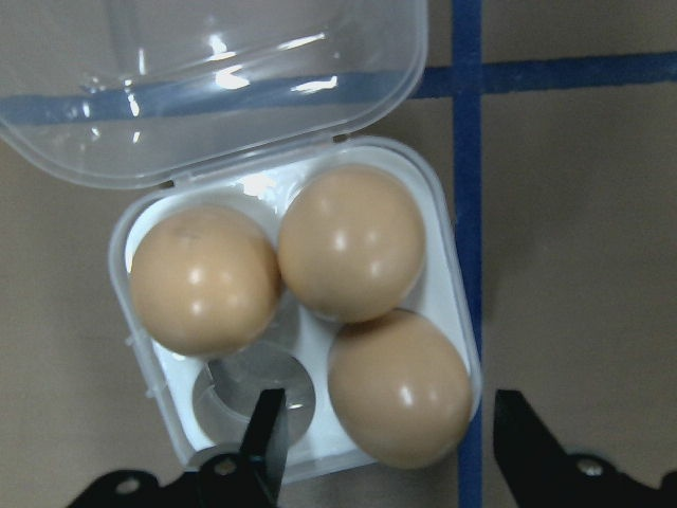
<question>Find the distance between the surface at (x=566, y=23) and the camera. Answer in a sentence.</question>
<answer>Along the camera's viewing axis, the surface at (x=566, y=23) is 16.6 centimeters out.</answer>
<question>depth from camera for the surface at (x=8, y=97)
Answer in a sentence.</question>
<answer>Looking through the camera, the surface at (x=8, y=97) is about 16.6 centimeters away.</answer>
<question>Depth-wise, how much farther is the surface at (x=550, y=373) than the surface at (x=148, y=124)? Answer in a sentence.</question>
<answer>The distance from the camera to the surface at (x=550, y=373) exceeds that to the surface at (x=148, y=124) by 2.7 centimeters.</answer>
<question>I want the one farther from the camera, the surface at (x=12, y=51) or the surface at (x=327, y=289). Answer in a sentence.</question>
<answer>Between the surface at (x=12, y=51) and the surface at (x=327, y=289), the more distant from the lens is the surface at (x=12, y=51).</answer>
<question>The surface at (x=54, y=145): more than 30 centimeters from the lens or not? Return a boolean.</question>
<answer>false</answer>
